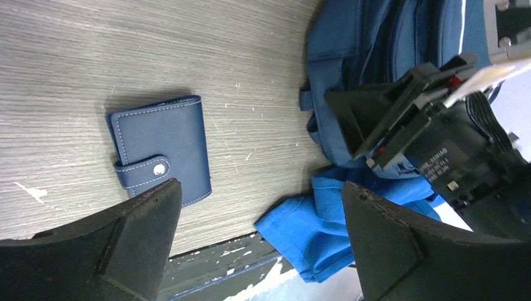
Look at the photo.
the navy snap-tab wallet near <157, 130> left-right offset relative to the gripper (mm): left: 84
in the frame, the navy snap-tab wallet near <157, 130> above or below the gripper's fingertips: above
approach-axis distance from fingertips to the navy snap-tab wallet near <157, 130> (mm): 71
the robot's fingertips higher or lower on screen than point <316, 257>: higher
